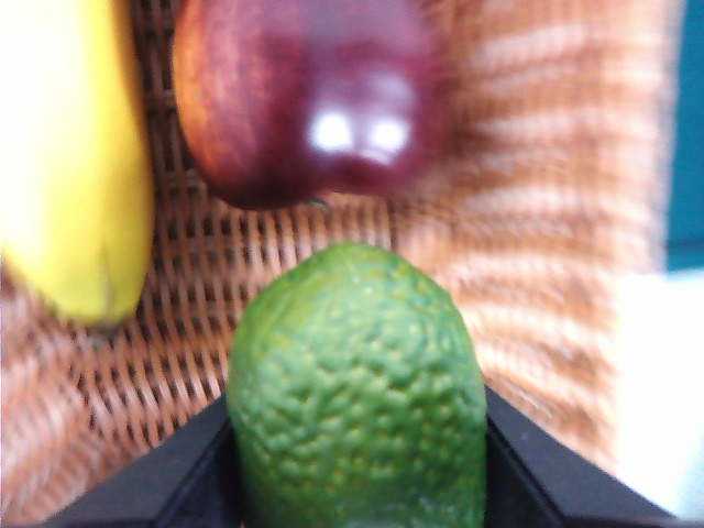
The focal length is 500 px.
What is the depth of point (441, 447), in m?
0.078
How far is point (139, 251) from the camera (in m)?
0.130
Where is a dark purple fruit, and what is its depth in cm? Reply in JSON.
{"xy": [320, 100], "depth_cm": 10.1}
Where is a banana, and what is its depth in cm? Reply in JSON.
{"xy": [72, 165], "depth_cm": 11.3}
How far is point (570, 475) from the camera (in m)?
0.076
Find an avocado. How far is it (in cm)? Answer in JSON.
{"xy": [352, 352], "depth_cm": 7.6}
